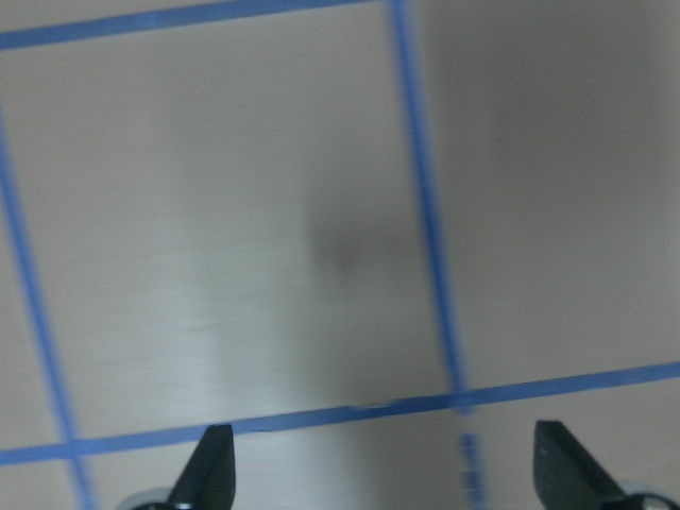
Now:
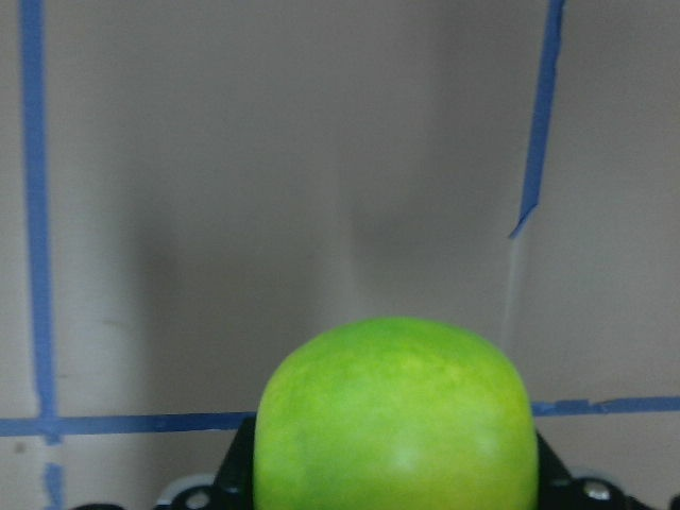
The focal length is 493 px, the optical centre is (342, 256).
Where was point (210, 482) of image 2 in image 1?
on the gripper
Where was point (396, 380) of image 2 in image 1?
out of view
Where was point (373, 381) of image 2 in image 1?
out of view
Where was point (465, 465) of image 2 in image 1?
out of view
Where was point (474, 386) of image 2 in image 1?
out of view
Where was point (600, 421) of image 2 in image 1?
out of view
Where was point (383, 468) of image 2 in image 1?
out of view
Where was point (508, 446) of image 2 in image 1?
out of view
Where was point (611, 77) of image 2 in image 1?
out of view
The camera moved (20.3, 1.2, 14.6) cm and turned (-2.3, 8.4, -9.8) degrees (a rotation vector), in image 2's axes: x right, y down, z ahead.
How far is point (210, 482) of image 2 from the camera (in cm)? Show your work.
In image 1: it moves with the camera, so can't triangulate
Depth by eye: about 12.3 cm
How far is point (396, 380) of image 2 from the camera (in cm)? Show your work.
In image 1: out of view, so can't triangulate
Depth by eye: about 13.5 cm
